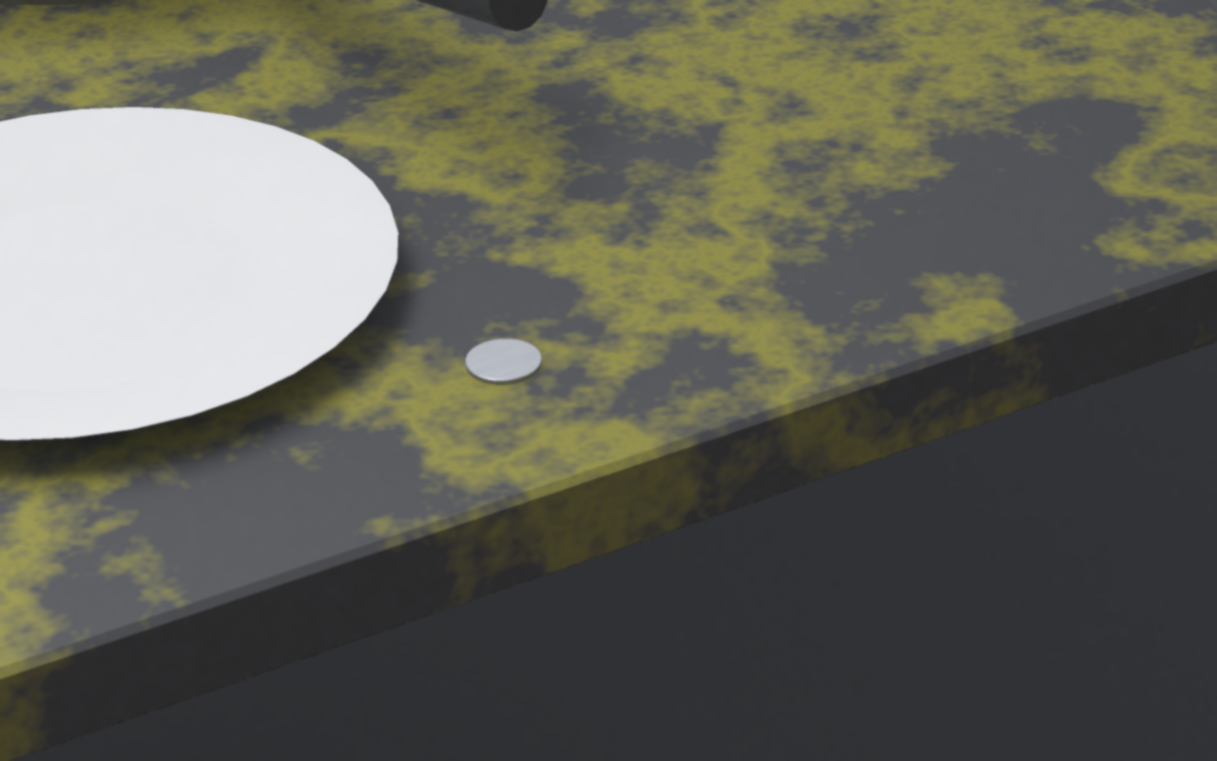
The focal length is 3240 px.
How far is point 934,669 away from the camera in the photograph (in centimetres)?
224.2

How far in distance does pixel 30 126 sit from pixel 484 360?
0.637 ft

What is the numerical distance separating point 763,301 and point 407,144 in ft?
0.493

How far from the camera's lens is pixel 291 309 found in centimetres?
94.1

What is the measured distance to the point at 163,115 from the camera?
1.034 meters

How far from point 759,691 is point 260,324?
1324 mm

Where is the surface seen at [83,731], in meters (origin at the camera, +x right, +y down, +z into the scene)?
(-0.136, 0.091, 0.840)

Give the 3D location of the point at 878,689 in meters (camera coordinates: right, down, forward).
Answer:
(0.186, 0.212, 2.226)

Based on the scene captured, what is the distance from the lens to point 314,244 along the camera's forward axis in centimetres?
97.2

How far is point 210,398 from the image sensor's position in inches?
35.23

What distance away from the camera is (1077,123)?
1.044 m

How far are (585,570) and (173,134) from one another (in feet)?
4.417

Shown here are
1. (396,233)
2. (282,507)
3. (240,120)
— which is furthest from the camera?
(240,120)

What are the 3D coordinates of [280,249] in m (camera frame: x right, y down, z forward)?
(-0.099, -0.039, 0.977)

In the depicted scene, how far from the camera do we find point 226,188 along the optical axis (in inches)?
39.59

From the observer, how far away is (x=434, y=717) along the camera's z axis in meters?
2.213

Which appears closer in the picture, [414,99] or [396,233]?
[396,233]

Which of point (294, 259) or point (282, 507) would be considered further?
point (294, 259)

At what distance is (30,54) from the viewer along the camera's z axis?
1.105 m

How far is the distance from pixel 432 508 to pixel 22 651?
118 mm

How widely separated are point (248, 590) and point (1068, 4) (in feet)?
1.353

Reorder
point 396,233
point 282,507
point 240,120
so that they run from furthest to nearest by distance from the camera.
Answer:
point 240,120 → point 396,233 → point 282,507
